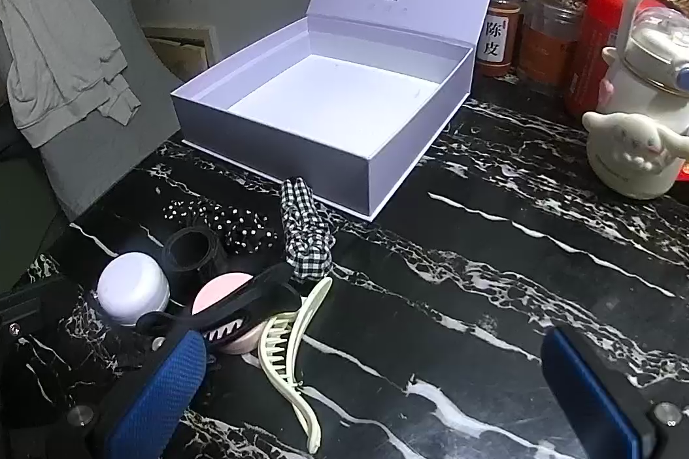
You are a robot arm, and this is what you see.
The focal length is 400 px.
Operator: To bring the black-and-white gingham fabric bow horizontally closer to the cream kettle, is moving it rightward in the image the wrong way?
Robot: no
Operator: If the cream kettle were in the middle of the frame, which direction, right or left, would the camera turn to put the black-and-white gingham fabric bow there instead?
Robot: left
